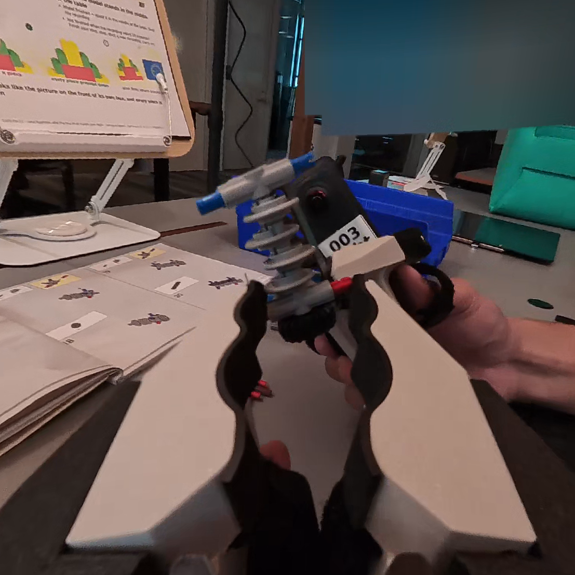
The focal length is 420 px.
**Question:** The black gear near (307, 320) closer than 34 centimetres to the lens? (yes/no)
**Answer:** yes

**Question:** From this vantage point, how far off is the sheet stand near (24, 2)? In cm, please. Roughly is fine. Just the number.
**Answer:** 48

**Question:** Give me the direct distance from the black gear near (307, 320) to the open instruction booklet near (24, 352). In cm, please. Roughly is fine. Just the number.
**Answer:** 26

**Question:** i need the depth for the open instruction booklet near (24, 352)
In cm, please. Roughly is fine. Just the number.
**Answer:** 31

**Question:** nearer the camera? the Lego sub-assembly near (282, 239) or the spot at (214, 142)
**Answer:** Lego sub-assembly near (282, 239)

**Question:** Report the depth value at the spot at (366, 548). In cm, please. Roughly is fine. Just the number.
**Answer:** 19

